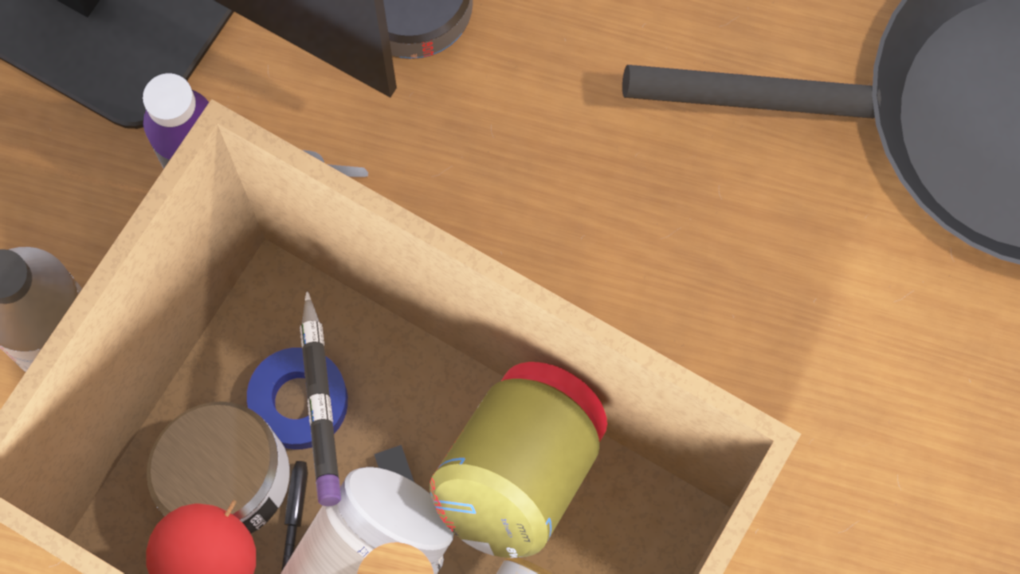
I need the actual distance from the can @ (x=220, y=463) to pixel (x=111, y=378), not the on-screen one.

~0.09 metres

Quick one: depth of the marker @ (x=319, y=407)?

~1.13 metres

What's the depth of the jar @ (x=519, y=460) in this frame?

~1.08 metres

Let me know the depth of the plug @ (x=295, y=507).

~1.23 metres

